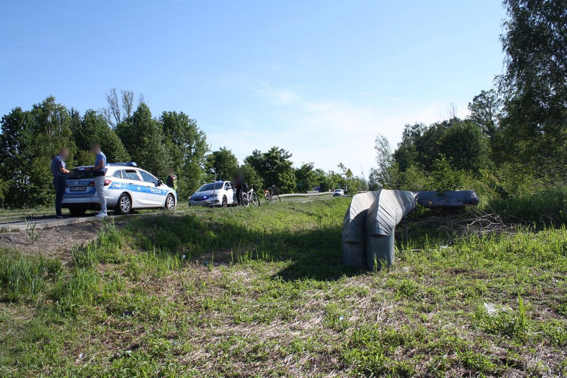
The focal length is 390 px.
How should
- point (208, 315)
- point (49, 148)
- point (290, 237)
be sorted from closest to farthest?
point (208, 315), point (290, 237), point (49, 148)

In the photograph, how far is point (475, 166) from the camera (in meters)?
49.2

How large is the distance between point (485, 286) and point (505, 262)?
1.54 metres

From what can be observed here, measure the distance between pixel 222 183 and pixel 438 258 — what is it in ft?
46.6

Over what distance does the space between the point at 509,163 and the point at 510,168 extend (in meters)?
1.42

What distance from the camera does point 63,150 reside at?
374 inches

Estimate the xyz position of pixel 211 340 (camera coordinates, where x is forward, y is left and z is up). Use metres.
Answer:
(3.97, 0.73, -1.55)

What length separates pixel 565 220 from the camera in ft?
32.0

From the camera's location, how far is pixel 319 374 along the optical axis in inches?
128

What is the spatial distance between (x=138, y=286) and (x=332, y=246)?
176 inches

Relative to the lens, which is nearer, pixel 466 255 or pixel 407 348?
pixel 407 348

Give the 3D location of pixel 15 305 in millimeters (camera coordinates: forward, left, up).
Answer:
(4633, 3180, -1386)

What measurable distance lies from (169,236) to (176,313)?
3788mm

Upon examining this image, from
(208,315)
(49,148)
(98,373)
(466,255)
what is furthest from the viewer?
(49,148)

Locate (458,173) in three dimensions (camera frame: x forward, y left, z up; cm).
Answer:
(1206, -541, 49)

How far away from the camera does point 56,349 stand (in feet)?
12.7

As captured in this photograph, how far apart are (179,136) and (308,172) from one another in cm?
2342

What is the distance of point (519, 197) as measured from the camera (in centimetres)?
1327

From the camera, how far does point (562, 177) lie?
2198 cm

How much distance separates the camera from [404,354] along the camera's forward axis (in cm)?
344

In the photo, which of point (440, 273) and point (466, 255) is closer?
point (440, 273)

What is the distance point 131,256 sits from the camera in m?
6.62

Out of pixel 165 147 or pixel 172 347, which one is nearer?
pixel 172 347
